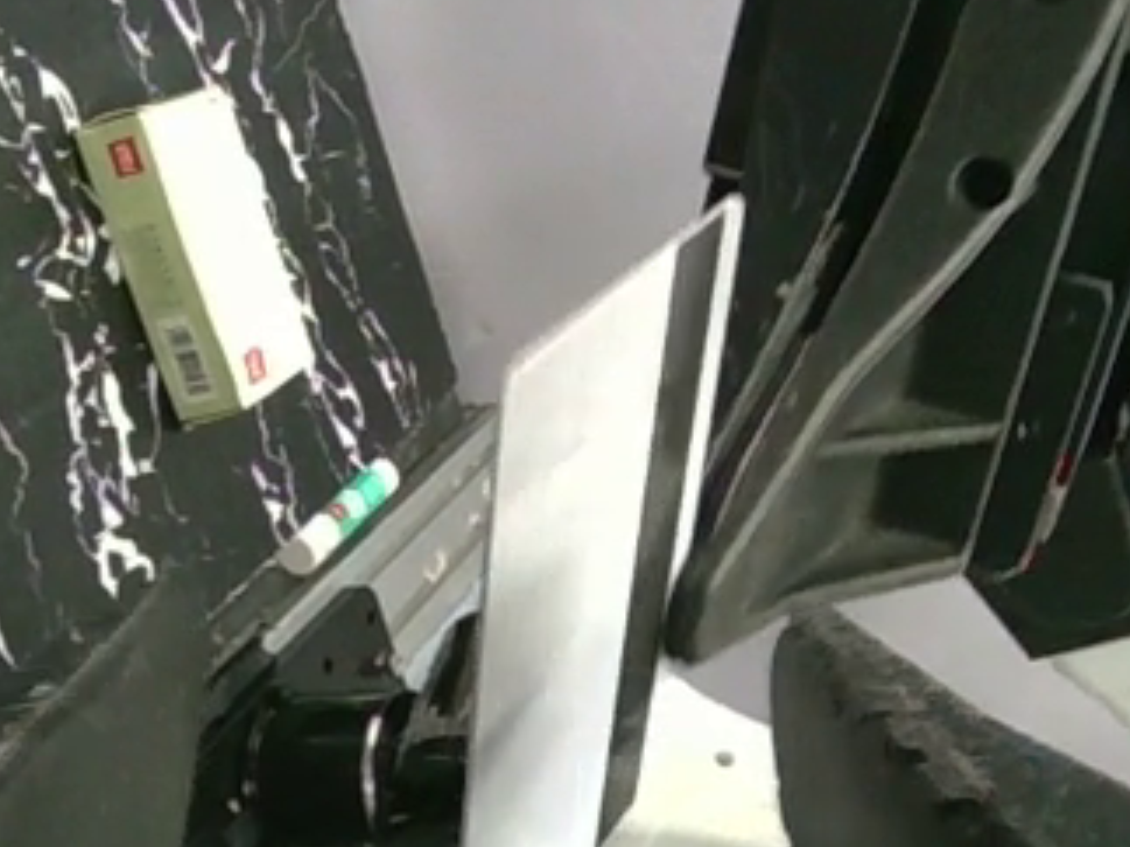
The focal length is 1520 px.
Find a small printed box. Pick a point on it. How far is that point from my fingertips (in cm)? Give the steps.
Where the fingertips would meet: pixel (473, 616), depth ≈ 14.9 cm
Small printed box: pixel (169, 166), depth ≈ 52.9 cm
Ahead = object depth − fingertip depth = 52.9 − 14.9 = 38.0 cm
Right of the fingertips ≈ -11.2 cm
Down from the fingertips ≈ -11.2 cm
Straight-line distance = √(ahead² + right² + down²) = √(38.0² + (-11.2)² + (-11.2)²) = 41.2 cm
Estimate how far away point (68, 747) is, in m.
0.10
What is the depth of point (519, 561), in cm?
16.0
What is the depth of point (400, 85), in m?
0.74
